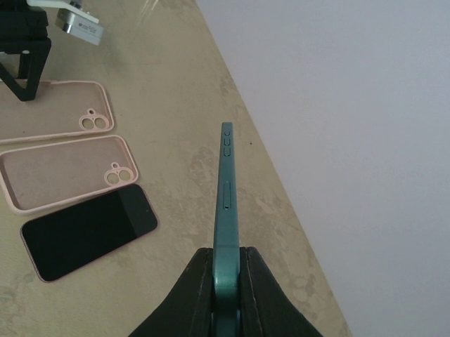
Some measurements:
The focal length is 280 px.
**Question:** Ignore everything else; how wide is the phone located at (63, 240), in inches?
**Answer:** Approximately 2.7 inches.

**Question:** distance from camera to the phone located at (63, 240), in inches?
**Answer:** Approximately 12.0 inches.

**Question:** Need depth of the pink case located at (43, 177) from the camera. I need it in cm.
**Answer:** Approximately 31.9 centimeters.

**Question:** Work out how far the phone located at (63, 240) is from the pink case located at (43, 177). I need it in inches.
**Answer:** Approximately 3.1 inches.

